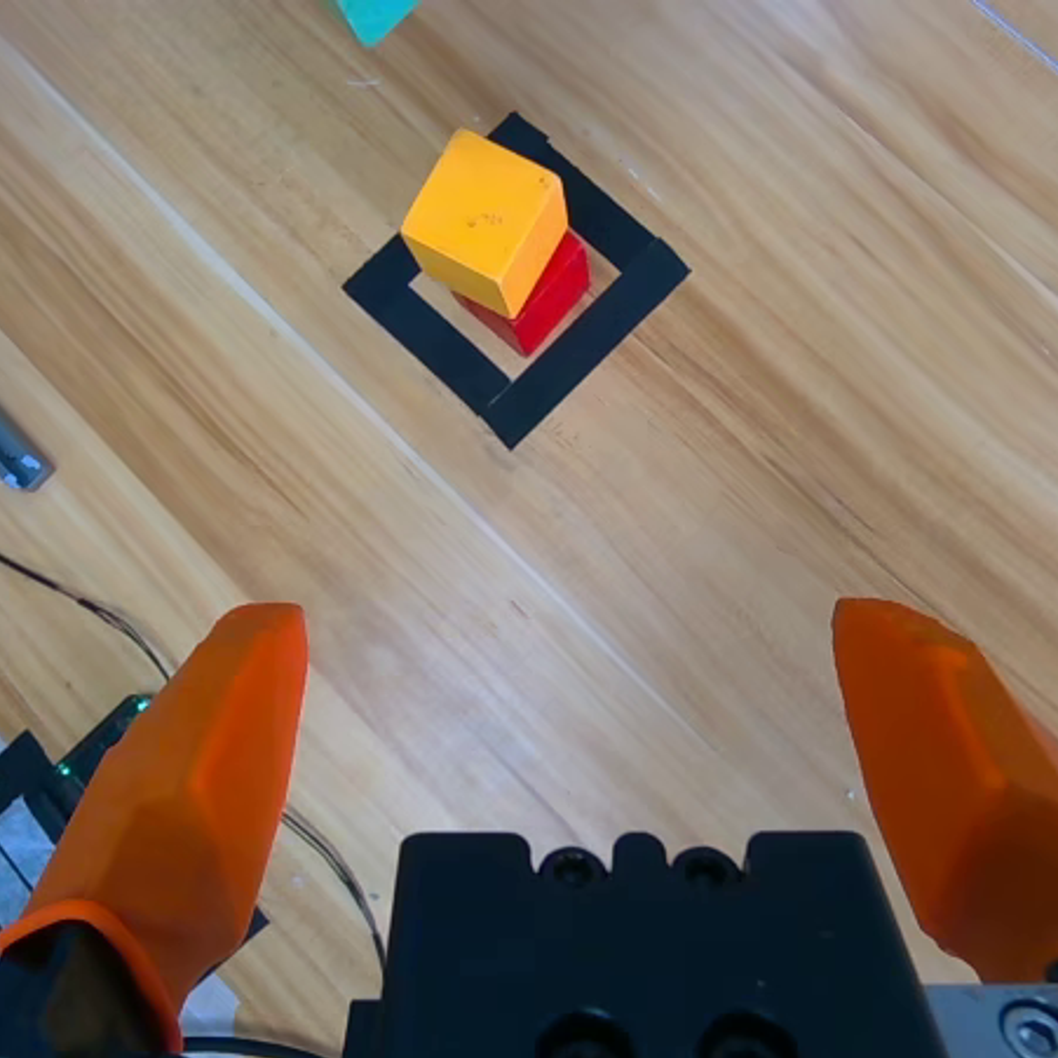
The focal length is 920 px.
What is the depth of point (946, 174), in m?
0.36
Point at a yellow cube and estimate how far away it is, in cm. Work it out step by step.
Location: (484, 224)
Opposite edges: (422, 187), (550, 257)
Apparent size = sqrt((550 - 422)^2 + (257 - 187)^2) = 146 px
Real size ≈ 4.8 cm
Distance from the camera = focal length * real size / apparent size = 920 * 4.8 / 146 = 30.2 cm
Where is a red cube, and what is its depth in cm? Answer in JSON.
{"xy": [564, 282], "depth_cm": 34.4}
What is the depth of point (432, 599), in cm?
37.1
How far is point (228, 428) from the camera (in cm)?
38.6
